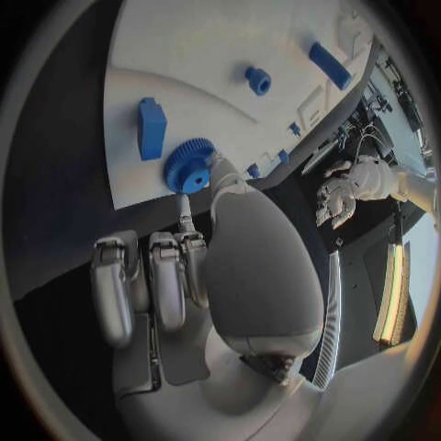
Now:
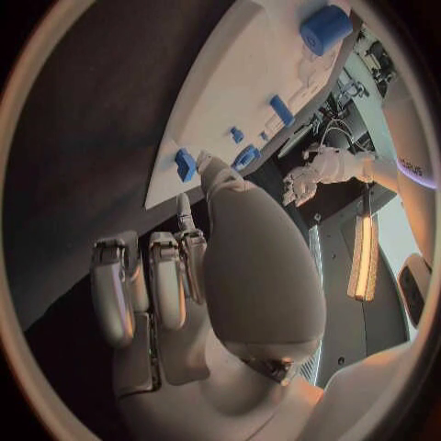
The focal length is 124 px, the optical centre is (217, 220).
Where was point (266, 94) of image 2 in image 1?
[305, 25]
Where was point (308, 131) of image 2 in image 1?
[332, 149]
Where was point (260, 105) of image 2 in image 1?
[296, 46]
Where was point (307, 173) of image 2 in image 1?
[344, 186]
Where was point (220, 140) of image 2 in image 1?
[228, 90]
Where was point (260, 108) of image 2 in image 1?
[296, 56]
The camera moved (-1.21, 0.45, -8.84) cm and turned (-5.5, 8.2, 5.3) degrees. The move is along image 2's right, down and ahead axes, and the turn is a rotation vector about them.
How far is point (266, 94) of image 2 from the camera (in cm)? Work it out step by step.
In image 1: (305, 25)
Lens distortion: too large to triangulate
Depth by eye ≈ 11.3 cm
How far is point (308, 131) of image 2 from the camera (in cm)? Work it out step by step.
In image 1: (332, 149)
Lens distortion: too large to triangulate
Depth by eye ≈ 115.8 cm
